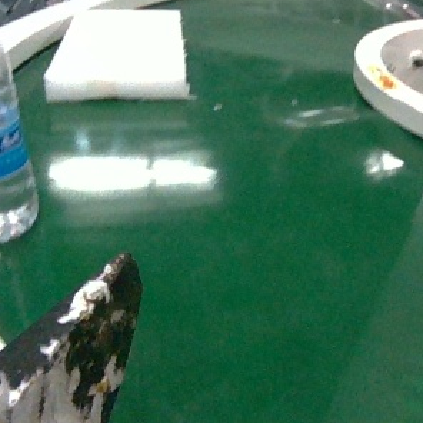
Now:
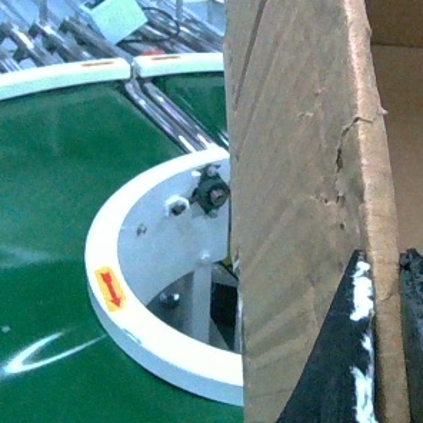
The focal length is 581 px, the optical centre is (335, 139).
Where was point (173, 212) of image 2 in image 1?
[416, 63]
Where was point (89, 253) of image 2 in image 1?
[358, 58]
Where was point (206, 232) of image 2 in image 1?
out of view
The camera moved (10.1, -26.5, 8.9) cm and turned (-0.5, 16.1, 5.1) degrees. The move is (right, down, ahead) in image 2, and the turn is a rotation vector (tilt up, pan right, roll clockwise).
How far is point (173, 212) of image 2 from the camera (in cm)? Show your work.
In image 1: (416, 63)
Lens distortion: small
Corrected for the turn = (416, 63) rotated by (0.5, -16.1, -5.1) degrees = (244, 58)
Parallax in y = 58 - 212 = -154 px
Pixels from centre = 58 - 139 = -81 px
Depth = (focal length × move down - pixels from centre × move ahead) / parallax = (581 × (-26.5) - (-81) × 8.9) / (-154) = (-15396.5 - (-720.9)) / (-154) = -14675.6 / (-154) = 95.3 cm
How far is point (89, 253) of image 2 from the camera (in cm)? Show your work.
In image 1: (358, 58)
Lens distortion: small
Corrected for the turn = (358, 58) rotated by (0.5, -16.1, -5.1) degrees = (184, 56)
Parallax in y = 56 - 253 = -197 px
Pixels from centre = 56 - 139 = -83 px
Depth = (focal length × move down - pixels from centre × move ahead) / parallax = (581 × (-26.5) - (-83) × 8.9) / (-197) = (-15396.5 - (-738.7)) / (-197) = -14657.8 / (-197) = 74.4 cm
